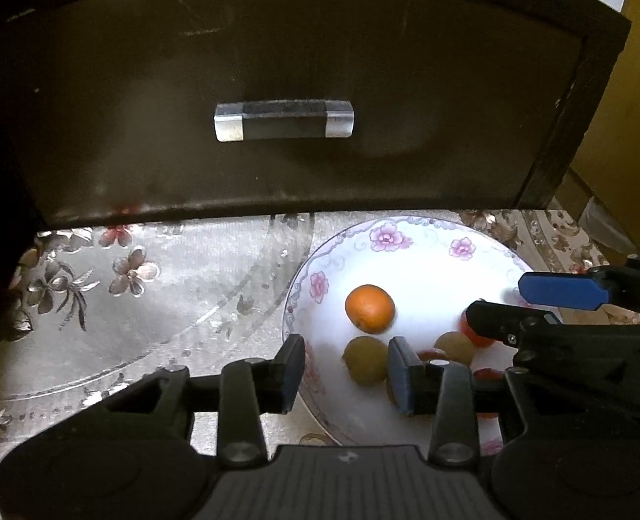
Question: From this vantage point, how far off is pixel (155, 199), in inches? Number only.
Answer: 10.5

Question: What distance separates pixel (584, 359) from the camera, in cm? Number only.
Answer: 9.8

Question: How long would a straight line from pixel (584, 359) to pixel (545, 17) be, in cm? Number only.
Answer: 23.2

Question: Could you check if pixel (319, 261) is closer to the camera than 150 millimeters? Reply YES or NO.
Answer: NO

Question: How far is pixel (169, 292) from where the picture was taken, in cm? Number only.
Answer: 24.3

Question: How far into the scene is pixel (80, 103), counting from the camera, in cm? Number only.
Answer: 19.4

